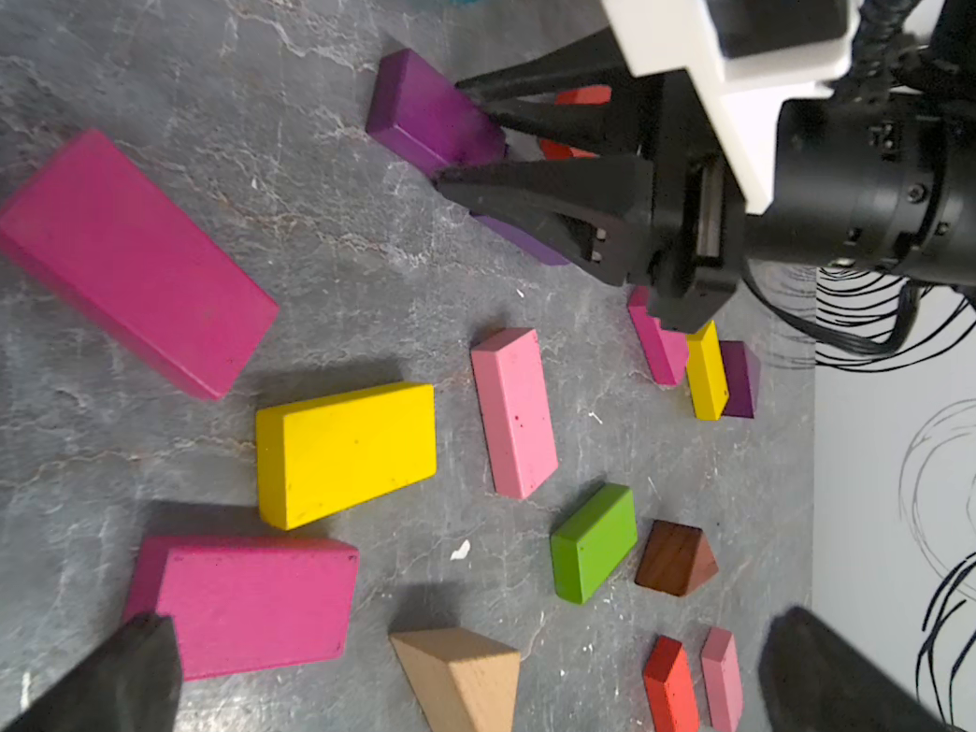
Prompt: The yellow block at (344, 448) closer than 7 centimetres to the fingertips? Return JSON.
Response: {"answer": false}

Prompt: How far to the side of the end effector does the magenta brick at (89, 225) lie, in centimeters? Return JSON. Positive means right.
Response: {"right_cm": -8.0}

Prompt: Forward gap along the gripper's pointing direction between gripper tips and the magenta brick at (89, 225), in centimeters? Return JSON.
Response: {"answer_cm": 6.3}

